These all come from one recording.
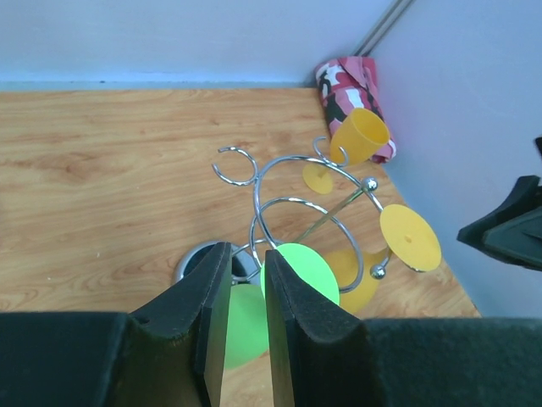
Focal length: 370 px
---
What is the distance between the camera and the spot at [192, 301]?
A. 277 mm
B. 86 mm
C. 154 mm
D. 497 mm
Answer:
B
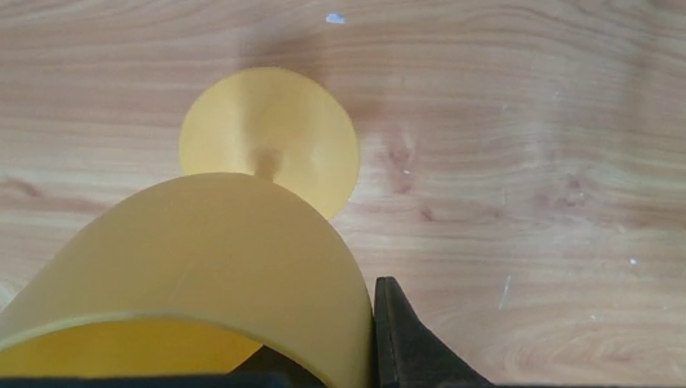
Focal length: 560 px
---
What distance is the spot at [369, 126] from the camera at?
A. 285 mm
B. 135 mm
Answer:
A
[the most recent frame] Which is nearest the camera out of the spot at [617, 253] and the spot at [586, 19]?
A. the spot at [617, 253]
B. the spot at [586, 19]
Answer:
B
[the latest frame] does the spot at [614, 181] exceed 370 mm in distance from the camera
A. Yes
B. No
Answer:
B
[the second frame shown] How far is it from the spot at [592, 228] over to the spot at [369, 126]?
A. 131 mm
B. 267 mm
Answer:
A
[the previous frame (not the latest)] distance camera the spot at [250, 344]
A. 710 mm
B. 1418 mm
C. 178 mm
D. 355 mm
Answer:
D
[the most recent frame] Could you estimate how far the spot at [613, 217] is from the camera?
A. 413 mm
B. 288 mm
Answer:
B
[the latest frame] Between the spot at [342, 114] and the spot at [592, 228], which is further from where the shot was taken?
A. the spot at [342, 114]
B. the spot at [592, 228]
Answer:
B
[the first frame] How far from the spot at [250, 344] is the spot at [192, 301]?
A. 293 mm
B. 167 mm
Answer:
A
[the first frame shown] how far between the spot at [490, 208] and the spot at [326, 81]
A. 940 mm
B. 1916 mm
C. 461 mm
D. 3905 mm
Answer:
C
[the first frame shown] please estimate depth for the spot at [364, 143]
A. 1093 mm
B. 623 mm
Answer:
B
